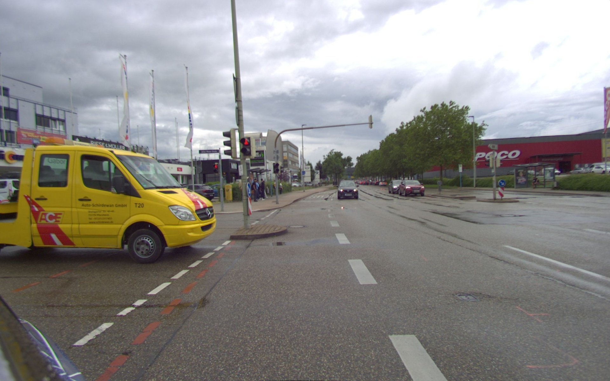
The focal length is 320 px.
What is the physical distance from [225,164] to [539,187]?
48.8 m

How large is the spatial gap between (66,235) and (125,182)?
1519 mm

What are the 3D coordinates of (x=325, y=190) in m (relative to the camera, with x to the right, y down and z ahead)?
(4.99, 0.12, 61.94)

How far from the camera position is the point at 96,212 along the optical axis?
607cm

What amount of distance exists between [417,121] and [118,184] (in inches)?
2239

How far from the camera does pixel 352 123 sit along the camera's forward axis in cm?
2264

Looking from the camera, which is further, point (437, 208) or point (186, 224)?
point (437, 208)

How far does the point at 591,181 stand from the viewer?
28.5 m

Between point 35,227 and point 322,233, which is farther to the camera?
point 322,233

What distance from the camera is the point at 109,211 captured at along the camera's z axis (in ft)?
19.9

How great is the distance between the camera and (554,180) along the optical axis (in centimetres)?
3235

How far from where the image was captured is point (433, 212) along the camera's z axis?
13.3 m

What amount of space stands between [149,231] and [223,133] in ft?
13.9

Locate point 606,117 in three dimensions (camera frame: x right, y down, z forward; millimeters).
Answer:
(27633, -6326, 28601)

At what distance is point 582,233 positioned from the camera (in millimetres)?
7476

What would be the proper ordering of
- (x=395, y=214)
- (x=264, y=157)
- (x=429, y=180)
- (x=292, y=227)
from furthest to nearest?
1. (x=429, y=180)
2. (x=264, y=157)
3. (x=395, y=214)
4. (x=292, y=227)

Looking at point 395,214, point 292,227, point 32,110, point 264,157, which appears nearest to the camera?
point 292,227

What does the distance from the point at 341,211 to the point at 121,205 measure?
1116cm

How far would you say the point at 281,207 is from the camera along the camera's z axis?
66.5 feet

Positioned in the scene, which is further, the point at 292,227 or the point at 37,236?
the point at 292,227

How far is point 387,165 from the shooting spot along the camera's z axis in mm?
72173

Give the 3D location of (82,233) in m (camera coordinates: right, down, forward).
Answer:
(-4.19, 0.82, 6.10)

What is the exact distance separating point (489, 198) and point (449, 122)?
3378 cm
